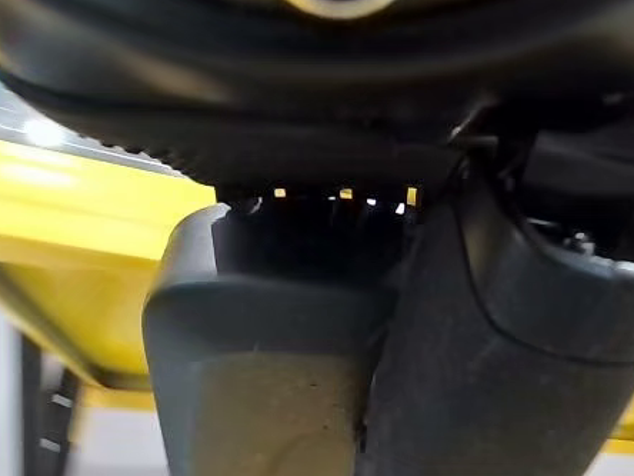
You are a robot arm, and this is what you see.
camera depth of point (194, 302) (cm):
8
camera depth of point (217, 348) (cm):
8
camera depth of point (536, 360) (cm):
6
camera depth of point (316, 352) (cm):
8
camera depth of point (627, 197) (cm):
6
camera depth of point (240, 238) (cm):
9
